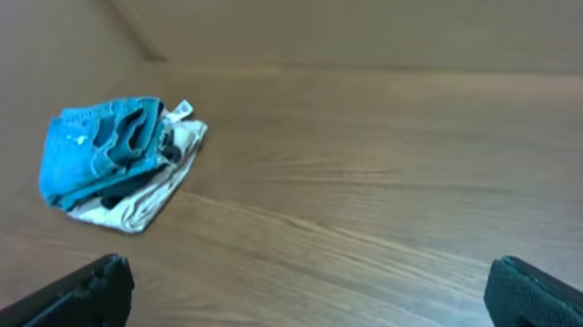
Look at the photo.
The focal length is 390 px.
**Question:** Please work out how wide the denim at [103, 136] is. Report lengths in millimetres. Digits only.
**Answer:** 239

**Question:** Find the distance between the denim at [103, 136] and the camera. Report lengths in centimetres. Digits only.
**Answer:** 74.0

